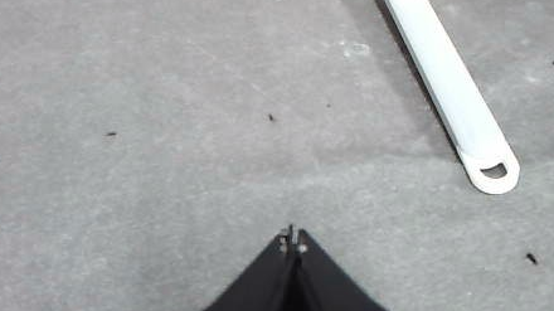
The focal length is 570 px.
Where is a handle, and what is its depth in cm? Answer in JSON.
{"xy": [482, 149], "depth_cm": 23.6}
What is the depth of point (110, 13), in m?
0.332
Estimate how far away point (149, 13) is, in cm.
33.2
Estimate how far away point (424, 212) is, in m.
0.225
